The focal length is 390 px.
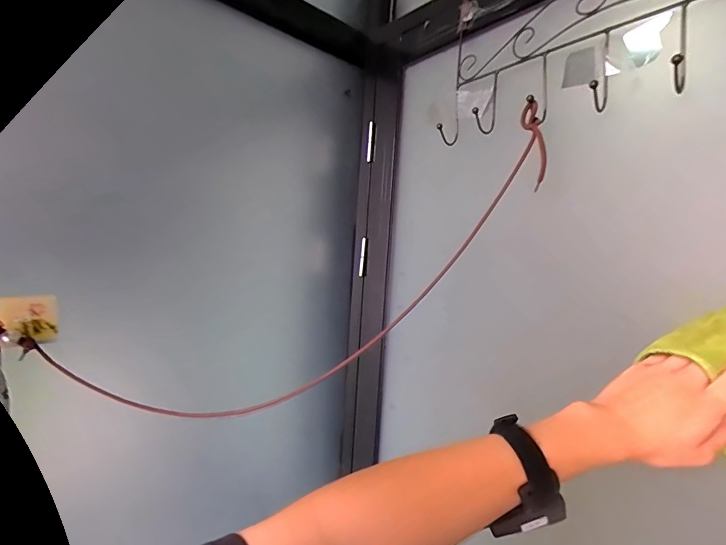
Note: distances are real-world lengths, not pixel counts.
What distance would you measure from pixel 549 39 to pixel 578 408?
43.2cm

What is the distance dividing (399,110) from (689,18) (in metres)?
0.423

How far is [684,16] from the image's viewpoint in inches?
15.07

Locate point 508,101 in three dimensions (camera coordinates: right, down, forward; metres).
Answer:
(0.200, -0.234, 0.537)

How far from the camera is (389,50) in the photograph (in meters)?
0.724

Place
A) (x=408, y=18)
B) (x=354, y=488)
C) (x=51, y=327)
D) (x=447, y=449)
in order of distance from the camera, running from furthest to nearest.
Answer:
(x=408, y=18) → (x=51, y=327) → (x=447, y=449) → (x=354, y=488)

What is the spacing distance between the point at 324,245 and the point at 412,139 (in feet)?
0.904

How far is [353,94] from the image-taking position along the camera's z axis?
0.810m

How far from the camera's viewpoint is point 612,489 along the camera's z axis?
25.89 inches

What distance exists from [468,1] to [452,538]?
68.2cm

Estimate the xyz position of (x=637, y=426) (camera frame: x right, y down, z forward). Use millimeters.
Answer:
(232, 130, 332)

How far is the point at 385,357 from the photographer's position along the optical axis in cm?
69.6

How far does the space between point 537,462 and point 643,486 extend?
1.570 feet

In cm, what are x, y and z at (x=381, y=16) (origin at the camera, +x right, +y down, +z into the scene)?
(3.6, -49.5, 75.8)

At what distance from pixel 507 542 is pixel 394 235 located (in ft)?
1.921

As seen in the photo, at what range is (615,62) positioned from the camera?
0.443m

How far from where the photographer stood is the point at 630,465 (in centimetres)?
65.3

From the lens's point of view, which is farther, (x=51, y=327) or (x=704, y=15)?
(x=51, y=327)

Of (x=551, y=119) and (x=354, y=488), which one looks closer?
(x=354, y=488)

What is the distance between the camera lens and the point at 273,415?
81.0cm

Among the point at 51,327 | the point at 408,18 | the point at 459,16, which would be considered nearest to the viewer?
the point at 51,327

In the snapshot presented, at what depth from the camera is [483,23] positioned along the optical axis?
0.566 meters

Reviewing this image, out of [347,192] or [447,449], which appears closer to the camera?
[447,449]
